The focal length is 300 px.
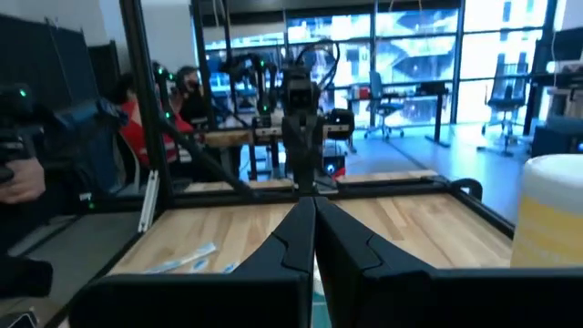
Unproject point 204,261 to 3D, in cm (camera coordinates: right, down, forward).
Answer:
(-15.2, 17.7, 52.5)

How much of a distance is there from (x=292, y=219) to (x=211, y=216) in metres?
0.65

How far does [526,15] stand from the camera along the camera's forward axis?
4.29 metres

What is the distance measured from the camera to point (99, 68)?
3.25m

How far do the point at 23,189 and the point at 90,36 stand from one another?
145.34 inches

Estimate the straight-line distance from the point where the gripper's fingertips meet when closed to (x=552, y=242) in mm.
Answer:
272

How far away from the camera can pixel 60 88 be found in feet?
8.84

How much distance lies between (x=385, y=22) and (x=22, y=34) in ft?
13.87

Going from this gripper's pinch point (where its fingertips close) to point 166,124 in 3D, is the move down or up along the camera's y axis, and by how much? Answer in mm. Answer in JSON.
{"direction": "up", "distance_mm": 106}

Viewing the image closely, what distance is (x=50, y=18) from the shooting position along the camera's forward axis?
9.574 feet

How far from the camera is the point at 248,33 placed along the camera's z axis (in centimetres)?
436.0

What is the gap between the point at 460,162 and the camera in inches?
128.34

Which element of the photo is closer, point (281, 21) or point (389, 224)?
point (389, 224)

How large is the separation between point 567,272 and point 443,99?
5.21 meters

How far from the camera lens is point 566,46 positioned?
3103 millimetres

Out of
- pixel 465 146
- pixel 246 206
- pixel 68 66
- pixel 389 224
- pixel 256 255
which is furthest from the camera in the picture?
pixel 465 146

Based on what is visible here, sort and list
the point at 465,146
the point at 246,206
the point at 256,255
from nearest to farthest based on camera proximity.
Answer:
1. the point at 256,255
2. the point at 246,206
3. the point at 465,146

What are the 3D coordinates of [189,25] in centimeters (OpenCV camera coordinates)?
(-123.4, -167.0, 360.9)

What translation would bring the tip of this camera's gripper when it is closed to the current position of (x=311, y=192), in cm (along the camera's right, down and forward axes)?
(4.3, 6.0, 63.4)

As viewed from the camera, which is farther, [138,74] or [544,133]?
[544,133]

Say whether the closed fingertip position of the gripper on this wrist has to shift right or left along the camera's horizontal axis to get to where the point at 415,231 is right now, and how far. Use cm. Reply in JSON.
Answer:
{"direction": "right", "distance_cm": 23.5}

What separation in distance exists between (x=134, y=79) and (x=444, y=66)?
15.920 feet

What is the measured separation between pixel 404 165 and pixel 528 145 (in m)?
1.70

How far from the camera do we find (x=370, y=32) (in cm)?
439.8

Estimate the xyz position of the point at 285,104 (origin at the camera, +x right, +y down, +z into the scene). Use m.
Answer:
(-0.008, -0.105, 0.548)

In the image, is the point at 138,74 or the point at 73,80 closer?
the point at 138,74

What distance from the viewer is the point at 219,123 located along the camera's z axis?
203.2 centimetres
